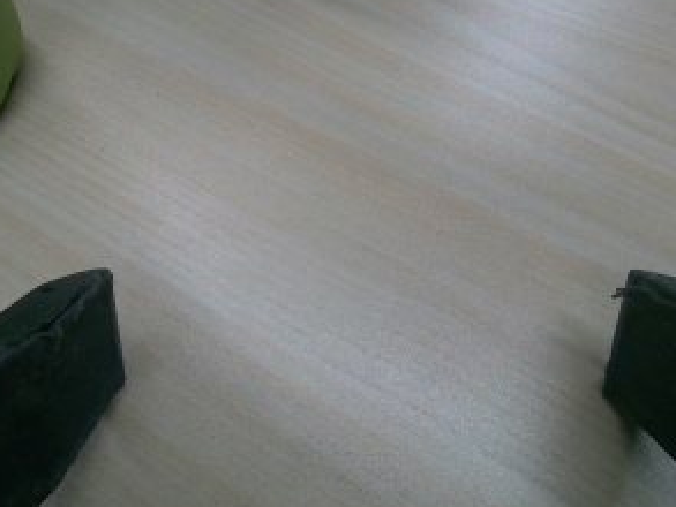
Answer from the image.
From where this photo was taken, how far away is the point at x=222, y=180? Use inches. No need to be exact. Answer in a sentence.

The point at x=222, y=180 lies at roughly 5 in from the camera.

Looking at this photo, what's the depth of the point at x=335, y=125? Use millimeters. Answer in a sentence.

The z-distance from the camera to the point at x=335, y=125 is 126 mm.

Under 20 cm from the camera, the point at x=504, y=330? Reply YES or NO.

YES

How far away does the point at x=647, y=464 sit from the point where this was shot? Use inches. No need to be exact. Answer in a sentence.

The depth of the point at x=647, y=464 is 4 in.

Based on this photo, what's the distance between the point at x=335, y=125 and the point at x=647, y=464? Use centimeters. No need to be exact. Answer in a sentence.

The point at x=647, y=464 lies at a distance from the point at x=335, y=125 of about 10 cm.

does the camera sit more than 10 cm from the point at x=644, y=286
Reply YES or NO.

NO

